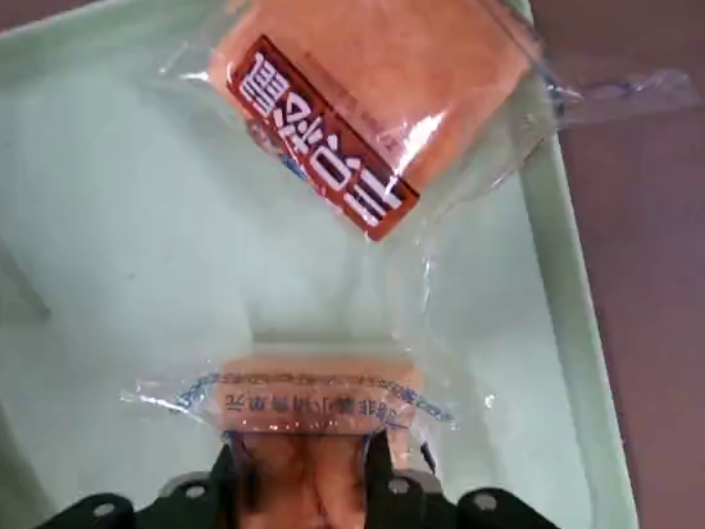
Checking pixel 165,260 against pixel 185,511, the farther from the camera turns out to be pixel 165,260.
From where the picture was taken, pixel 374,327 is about 19 centimetres away.
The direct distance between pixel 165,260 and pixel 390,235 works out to 9 centimetres.
